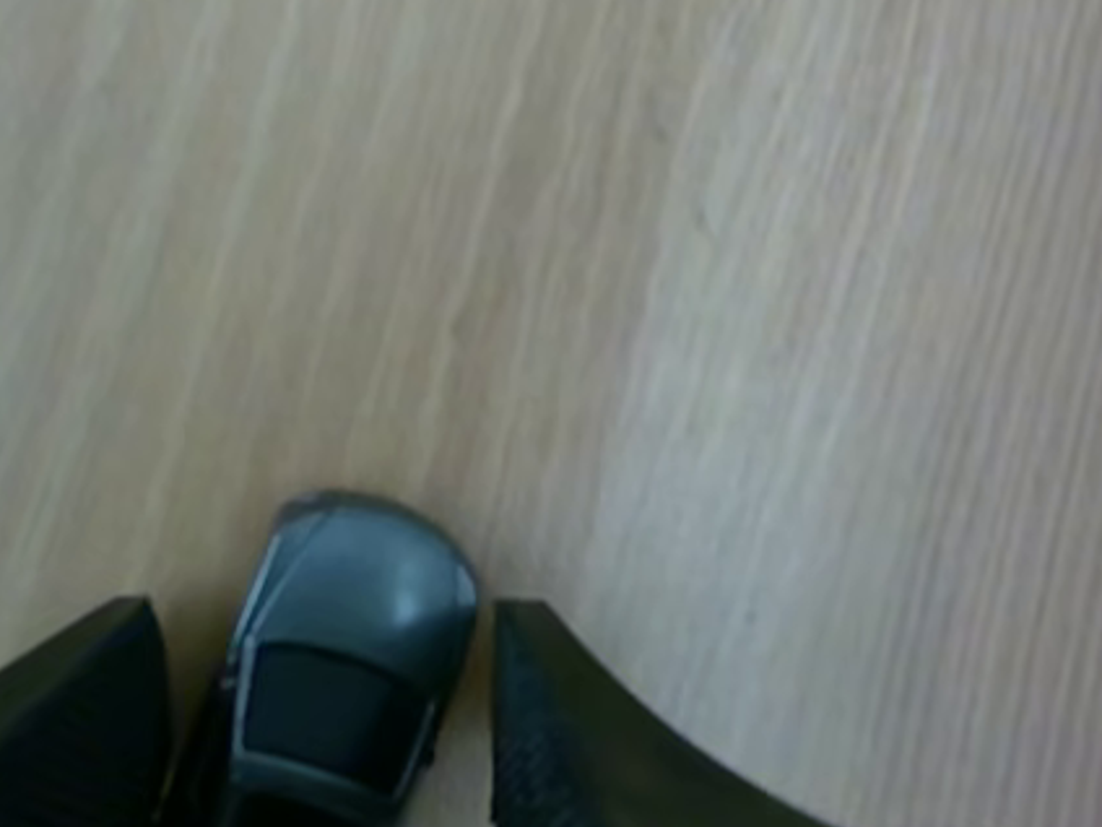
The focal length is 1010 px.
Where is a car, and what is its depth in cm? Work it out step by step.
Location: (349, 682)
Endpoints: (215, 689), (423, 770)
Size in the image = √((423 − 215)² + (770 − 689)²) = 223 px
True size ≈ 2.5 cm
Depth = focal length × true size / size in the image = 1010 × 2.5 / 223 = 11.3 cm
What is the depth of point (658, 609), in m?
0.13
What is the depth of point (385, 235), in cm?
12.9
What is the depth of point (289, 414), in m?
0.13
